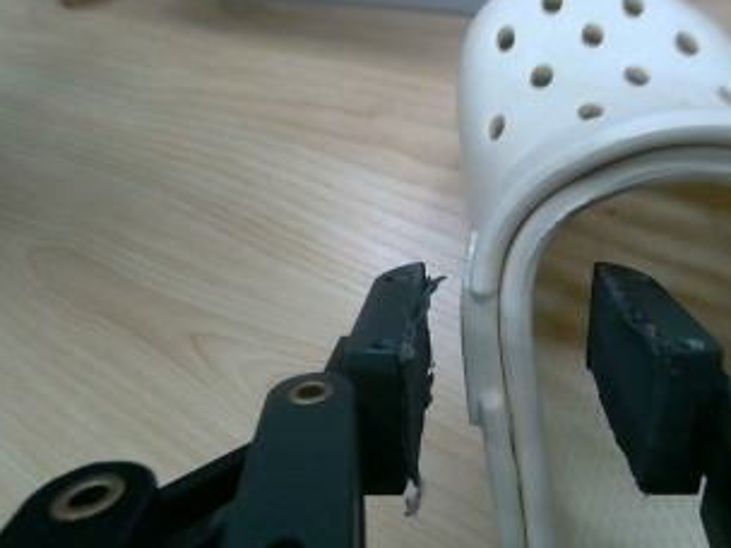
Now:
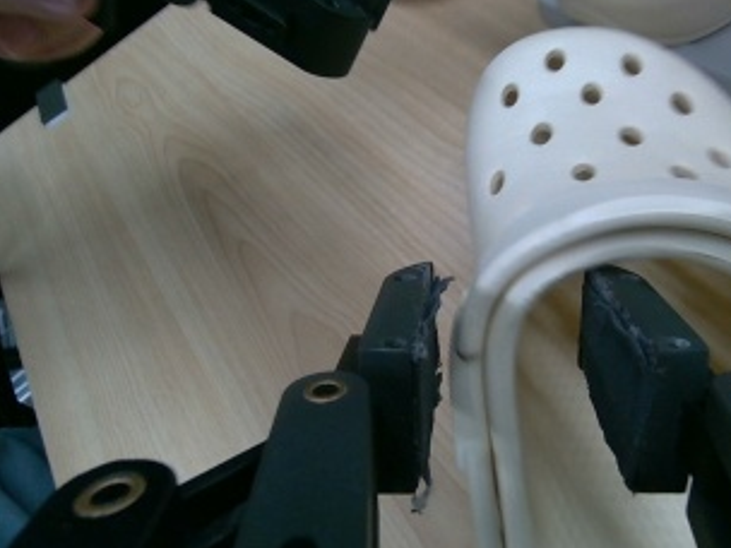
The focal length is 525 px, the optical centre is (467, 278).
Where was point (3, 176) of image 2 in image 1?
out of view
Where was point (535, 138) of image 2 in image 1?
moved
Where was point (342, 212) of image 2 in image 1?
[60, 167]
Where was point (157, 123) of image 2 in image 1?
out of view
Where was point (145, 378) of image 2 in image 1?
out of view
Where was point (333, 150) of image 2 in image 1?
[45, 128]
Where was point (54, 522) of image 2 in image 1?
on the gripper
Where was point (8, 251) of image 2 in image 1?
out of view
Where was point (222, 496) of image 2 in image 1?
on the gripper
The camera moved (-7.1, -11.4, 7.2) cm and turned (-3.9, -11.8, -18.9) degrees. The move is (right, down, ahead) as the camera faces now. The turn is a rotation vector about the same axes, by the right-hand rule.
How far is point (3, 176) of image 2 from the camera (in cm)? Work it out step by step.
Match in image 1: out of view, so can't triangulate
Depth ≈ 35.5 cm
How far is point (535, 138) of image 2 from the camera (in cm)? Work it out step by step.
Match in image 1: it moved, so can't triangulate
Depth ≈ 15.7 cm
